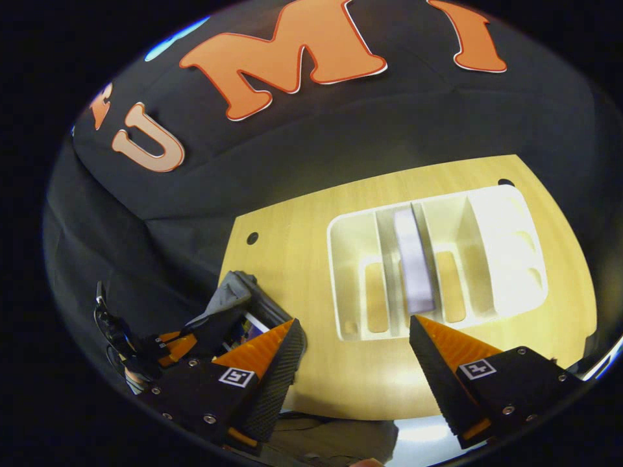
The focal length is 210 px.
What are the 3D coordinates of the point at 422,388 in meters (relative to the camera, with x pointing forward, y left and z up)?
(0.254, -0.200, -0.353)

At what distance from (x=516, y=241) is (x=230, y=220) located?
0.976 meters

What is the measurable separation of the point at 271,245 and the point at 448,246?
529 millimetres

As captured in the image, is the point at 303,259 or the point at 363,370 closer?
the point at 363,370

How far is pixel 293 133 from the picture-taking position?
1.503 feet

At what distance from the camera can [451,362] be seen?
2.49 inches

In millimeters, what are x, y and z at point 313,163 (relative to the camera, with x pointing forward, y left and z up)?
(572, -1, 228)

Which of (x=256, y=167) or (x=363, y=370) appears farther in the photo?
(x=256, y=167)

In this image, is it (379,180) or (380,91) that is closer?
(380,91)

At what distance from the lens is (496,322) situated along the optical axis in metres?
0.248

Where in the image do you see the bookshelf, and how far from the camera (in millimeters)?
(346, 279), 384 millimeters

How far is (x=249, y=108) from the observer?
1.234 feet

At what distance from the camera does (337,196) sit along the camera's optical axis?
66.0 cm

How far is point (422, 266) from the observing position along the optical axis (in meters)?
0.193

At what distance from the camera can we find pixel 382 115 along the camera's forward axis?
385 millimetres

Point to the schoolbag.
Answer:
(230, 299)

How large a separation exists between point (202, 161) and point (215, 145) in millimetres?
85

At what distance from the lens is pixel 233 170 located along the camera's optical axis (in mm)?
588

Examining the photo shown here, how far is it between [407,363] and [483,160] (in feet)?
2.259
